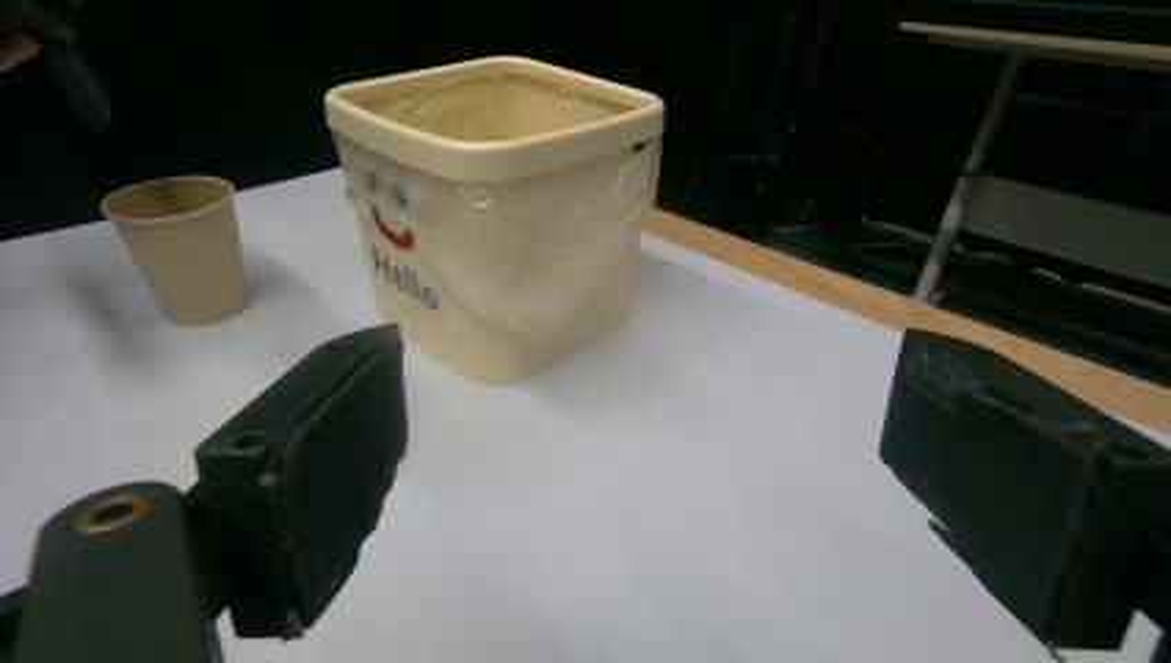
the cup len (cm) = 10.1
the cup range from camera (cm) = 36.6
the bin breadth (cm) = 18.4
